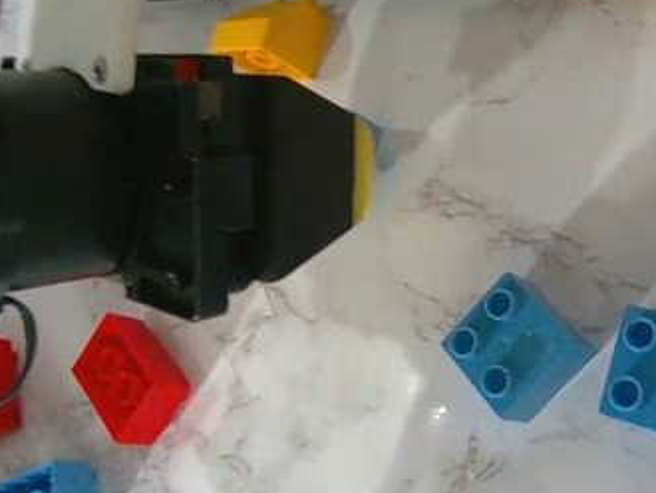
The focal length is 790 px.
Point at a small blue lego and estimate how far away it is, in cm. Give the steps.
Pixel: (515, 342)
Opposite edges: (473, 308), (557, 392)
Apparent size = sqrt((557 - 473)**2 + (392 - 308)**2) = 119 px
True size ~ 3.5 cm
Distance from the camera = focal length * true size / apparent size = 790 * 3.5 / 119 = 23.2 cm
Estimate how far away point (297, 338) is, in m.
0.30
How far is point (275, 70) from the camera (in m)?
0.33
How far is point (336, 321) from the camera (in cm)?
29.2
